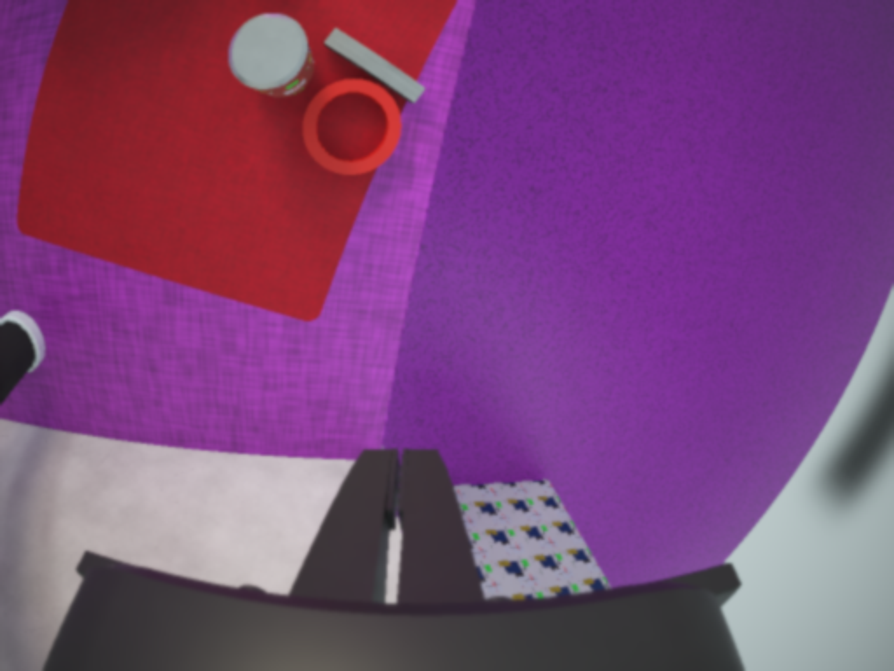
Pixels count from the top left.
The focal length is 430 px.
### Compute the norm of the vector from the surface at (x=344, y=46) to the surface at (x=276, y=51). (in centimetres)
11.6

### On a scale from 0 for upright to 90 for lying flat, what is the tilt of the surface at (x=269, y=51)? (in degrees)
90

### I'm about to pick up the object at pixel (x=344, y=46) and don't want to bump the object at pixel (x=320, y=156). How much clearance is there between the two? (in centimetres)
0.7

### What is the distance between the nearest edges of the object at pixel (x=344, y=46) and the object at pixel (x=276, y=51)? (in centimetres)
1.6

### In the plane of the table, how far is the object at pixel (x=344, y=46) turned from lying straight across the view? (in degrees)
37

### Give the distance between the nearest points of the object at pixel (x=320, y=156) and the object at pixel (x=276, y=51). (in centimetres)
1.8

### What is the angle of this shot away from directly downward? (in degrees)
32

